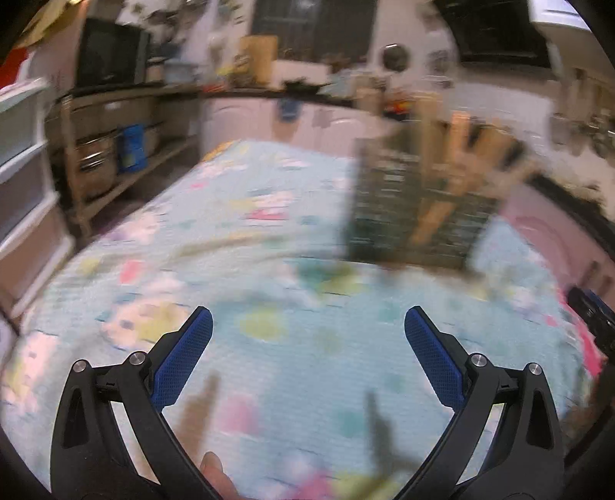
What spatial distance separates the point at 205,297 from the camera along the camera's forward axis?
0.181 m

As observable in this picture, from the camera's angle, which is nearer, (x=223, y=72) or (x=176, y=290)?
(x=176, y=290)

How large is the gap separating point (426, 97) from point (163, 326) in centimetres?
27.7

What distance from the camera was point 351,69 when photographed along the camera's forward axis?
1664mm

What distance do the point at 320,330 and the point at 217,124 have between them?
64.64 inches

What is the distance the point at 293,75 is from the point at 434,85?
1.242 meters

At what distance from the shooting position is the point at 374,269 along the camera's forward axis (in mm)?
244

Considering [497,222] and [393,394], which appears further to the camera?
[497,222]

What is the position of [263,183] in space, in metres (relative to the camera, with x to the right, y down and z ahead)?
(-0.075, -0.107, 0.395)

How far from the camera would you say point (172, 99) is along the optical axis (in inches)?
47.92

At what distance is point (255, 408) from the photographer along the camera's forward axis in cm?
11.8

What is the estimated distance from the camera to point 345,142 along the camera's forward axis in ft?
5.091

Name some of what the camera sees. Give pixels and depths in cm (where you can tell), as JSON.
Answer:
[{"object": "dark mesh utensil holder", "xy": [415, 215]}, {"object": "table", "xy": [269, 230], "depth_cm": 27.6}]

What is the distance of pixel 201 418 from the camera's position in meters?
0.104

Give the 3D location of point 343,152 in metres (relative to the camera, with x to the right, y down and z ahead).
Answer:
(0.263, -0.662, 1.598)

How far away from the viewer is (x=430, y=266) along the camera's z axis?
0.260 m

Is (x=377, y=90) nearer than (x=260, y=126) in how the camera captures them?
No

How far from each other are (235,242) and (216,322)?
0.339 ft
